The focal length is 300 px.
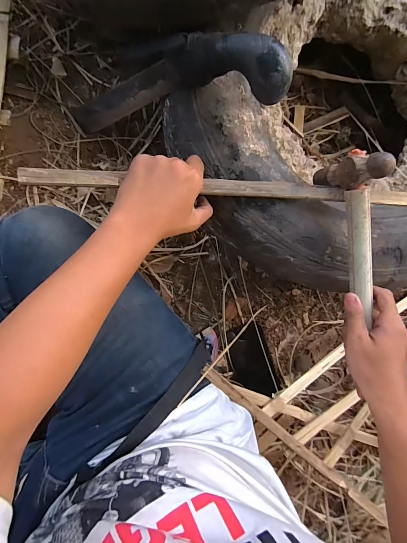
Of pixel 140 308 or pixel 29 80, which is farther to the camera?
pixel 29 80

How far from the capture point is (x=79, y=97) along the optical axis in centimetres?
50.8

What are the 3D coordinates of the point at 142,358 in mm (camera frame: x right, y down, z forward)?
(-81, 113, 404)

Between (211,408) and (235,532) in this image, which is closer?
(235,532)

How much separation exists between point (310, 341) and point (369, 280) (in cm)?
28.9

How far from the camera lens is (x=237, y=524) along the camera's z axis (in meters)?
0.266

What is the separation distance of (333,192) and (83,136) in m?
0.428

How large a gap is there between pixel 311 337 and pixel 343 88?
20.07 inches

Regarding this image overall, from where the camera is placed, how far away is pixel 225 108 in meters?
0.347

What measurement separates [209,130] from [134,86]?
0.444ft

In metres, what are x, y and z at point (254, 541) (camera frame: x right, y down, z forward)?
(0.040, 0.210, 0.247)

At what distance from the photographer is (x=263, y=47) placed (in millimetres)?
258

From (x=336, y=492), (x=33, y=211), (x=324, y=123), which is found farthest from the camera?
(x=336, y=492)

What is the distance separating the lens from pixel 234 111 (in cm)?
35.0

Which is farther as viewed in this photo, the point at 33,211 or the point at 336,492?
the point at 336,492

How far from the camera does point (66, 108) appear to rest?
0.504 meters

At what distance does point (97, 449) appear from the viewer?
0.389m

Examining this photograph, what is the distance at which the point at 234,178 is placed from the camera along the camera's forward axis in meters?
0.353

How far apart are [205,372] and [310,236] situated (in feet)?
0.844

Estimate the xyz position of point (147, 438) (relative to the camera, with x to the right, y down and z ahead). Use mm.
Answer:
(-69, 207, 388)

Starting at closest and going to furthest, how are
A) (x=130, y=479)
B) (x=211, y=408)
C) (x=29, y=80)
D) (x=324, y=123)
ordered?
(x=130, y=479) → (x=211, y=408) → (x=29, y=80) → (x=324, y=123)

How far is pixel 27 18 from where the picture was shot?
49.6cm

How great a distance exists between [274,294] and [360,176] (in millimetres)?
317
